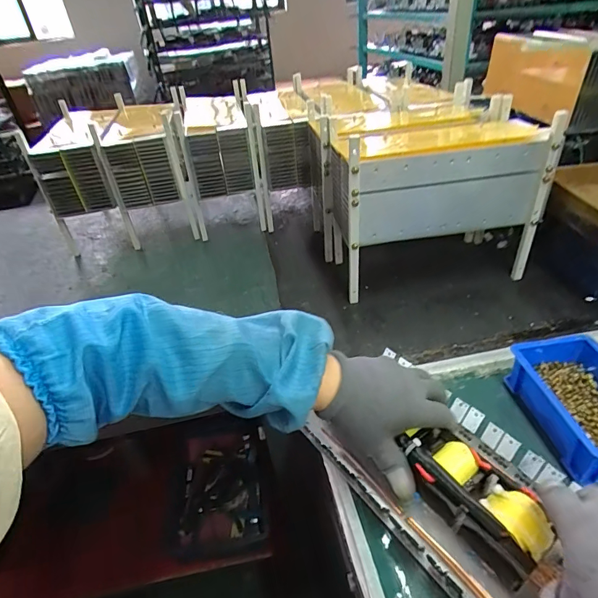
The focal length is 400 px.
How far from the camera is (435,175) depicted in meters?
0.550

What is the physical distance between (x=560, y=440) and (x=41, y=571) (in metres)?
0.971

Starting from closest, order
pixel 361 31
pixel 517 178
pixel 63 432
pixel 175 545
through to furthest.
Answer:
pixel 63 432
pixel 517 178
pixel 175 545
pixel 361 31

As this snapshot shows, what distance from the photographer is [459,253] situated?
764 mm

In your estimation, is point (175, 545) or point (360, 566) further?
point (175, 545)

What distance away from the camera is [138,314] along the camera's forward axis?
1.012 feet

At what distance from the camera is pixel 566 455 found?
0.397m

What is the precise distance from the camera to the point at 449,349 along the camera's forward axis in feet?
1.785

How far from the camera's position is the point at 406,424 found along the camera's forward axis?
371mm

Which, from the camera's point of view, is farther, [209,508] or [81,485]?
[81,485]

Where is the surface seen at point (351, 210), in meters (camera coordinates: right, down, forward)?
(0.072, -0.121, 0.551)

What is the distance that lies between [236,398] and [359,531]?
16.8cm

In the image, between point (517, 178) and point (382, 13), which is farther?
point (382, 13)

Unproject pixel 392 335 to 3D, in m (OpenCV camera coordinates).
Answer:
(0.134, 0.053, 0.580)

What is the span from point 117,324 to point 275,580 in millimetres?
1054

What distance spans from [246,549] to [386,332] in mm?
561

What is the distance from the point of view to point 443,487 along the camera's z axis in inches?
13.58

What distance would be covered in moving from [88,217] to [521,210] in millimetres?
939

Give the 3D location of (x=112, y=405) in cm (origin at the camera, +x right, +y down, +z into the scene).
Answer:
(-14.2, 8.1, 30.8)

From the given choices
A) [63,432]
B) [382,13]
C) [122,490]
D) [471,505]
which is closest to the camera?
[63,432]

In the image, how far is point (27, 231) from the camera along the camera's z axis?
3.440ft

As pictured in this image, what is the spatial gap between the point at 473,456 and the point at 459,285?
0.361m

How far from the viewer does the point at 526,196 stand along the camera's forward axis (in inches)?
22.99
